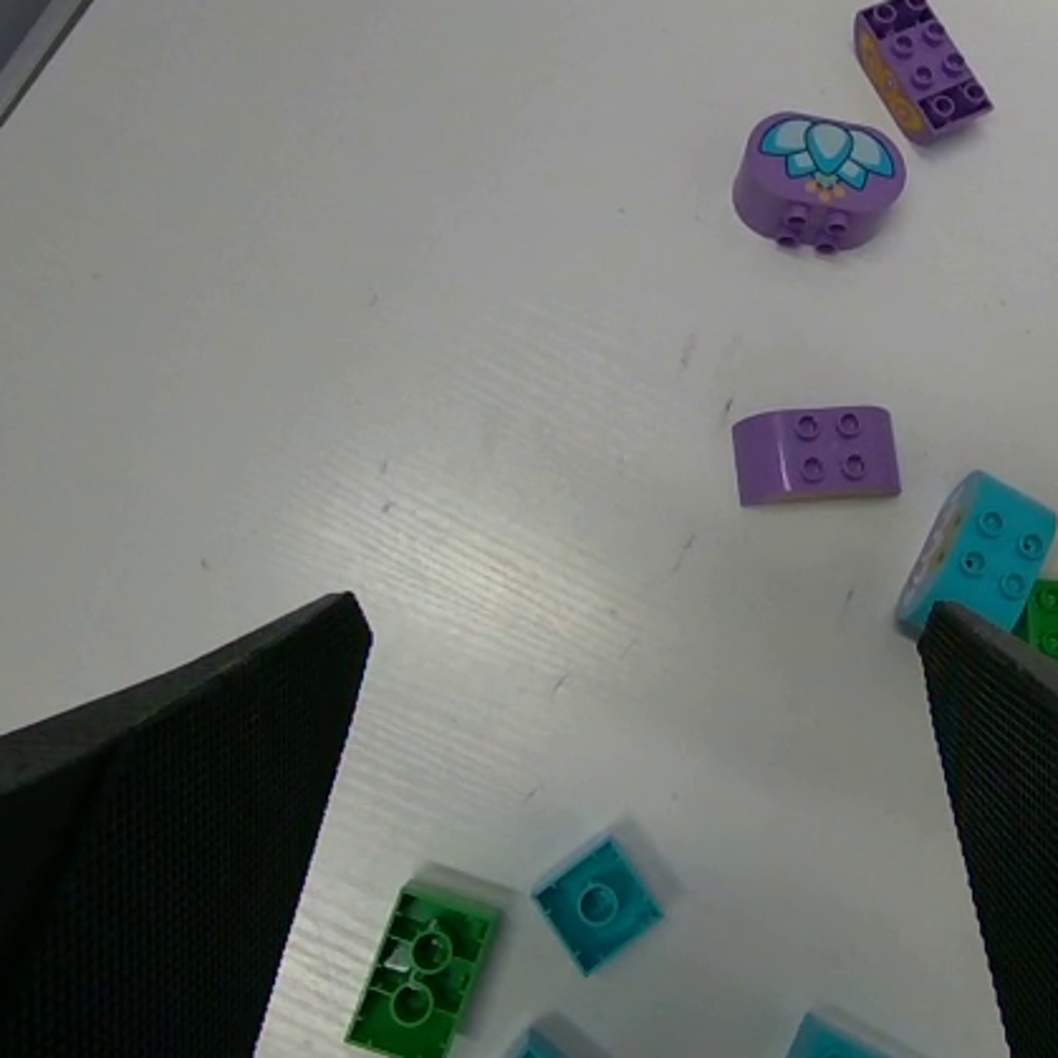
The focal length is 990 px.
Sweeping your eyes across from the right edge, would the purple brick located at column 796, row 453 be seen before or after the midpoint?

before

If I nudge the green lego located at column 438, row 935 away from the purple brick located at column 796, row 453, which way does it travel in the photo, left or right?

left

